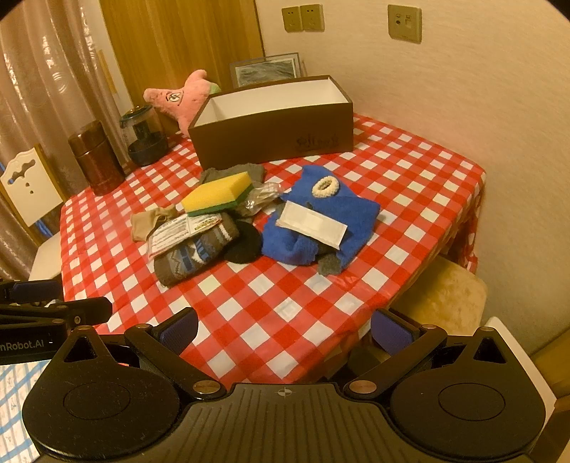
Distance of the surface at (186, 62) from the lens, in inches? ~25.6 inches
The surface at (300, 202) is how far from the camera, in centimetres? ~43.6 centimetres
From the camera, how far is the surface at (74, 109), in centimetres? ~98.8 centimetres
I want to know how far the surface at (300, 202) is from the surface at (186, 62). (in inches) ~25.5 inches
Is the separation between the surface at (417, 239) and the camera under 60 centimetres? yes
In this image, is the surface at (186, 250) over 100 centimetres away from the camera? no
